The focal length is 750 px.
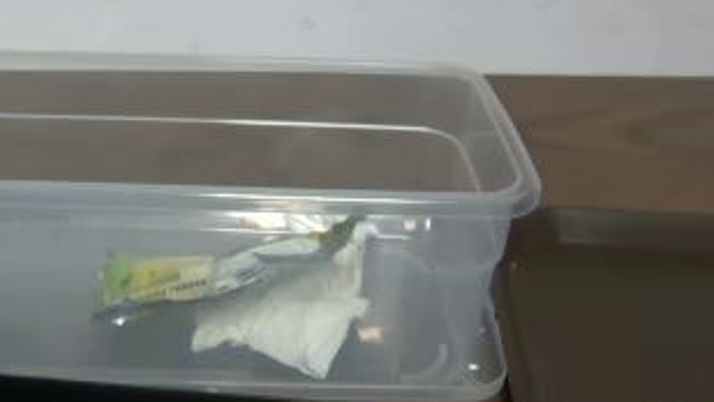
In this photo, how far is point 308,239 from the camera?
0.893 ft

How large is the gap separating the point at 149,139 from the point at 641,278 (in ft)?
0.87

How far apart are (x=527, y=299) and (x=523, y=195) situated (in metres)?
0.13

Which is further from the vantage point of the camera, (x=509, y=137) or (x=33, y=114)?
(x=33, y=114)

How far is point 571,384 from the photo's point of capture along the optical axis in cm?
33.5

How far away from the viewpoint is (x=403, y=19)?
23.61 inches

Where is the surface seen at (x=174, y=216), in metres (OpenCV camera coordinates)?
(-0.064, 0.005, 0.258)

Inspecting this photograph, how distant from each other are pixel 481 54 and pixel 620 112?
11.6cm

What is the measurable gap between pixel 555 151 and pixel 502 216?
271 mm

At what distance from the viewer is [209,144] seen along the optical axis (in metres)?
0.38

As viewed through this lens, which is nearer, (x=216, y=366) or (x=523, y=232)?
(x=216, y=366)

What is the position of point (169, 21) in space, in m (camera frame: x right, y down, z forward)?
(-0.150, -0.143, 0.583)

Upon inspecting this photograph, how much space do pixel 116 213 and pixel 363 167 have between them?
0.16m

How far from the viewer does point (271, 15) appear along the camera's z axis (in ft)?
1.93

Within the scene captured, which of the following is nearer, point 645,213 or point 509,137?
point 509,137

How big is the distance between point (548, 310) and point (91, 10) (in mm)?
413

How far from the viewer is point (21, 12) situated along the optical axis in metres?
0.57

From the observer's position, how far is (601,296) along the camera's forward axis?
388 mm

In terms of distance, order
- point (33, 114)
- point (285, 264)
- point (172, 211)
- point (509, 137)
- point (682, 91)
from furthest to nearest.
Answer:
point (682, 91)
point (33, 114)
point (509, 137)
point (285, 264)
point (172, 211)

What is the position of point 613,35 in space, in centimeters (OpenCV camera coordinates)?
(20.3, -13.3, 62.2)

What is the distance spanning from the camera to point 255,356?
310 millimetres

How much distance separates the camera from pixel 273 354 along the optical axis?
30.9cm

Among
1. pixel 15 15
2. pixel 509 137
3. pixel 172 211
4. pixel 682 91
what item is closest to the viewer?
pixel 172 211
